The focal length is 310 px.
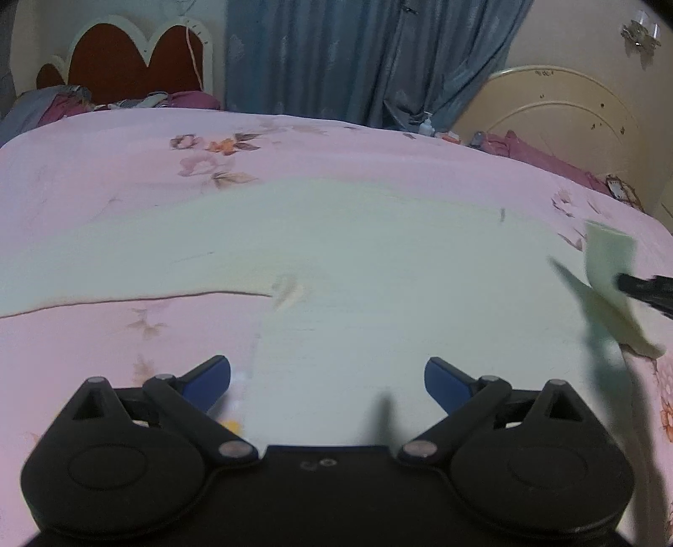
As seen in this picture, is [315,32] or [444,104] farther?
[444,104]

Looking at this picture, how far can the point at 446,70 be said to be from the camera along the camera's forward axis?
1.164 metres

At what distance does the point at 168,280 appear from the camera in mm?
224

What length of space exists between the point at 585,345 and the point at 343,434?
0.262 m

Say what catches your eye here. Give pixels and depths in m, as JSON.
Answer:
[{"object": "pale green garment", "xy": [337, 253], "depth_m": 0.266}]

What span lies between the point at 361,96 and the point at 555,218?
1.198 metres

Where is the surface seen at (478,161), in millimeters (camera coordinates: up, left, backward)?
(210, -254, -460)

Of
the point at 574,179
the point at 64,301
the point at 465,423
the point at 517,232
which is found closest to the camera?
the point at 465,423

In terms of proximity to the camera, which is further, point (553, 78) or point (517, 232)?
point (553, 78)

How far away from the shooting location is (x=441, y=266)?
0.900 ft

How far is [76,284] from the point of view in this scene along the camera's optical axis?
0.671 ft

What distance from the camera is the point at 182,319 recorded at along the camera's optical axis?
205 mm

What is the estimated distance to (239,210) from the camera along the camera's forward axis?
0.289 metres

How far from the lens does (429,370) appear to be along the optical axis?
0.134 metres

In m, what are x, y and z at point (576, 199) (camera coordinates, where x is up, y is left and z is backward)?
(0.171, -0.495, -0.462)

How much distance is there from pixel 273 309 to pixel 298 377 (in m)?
0.055

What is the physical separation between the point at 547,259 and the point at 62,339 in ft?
1.633

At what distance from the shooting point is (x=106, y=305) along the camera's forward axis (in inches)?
7.84
